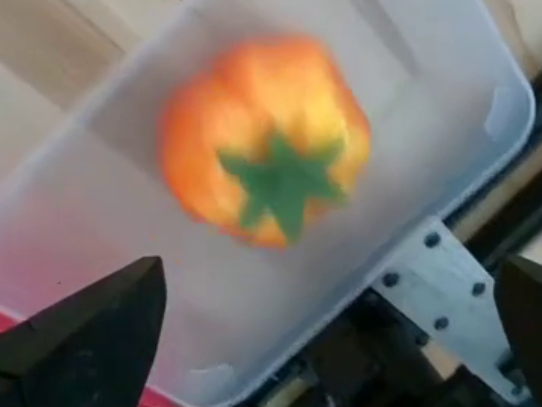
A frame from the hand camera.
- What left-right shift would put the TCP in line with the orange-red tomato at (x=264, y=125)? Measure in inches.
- left 0.7 in
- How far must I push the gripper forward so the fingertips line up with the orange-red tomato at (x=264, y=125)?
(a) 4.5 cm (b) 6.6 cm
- b
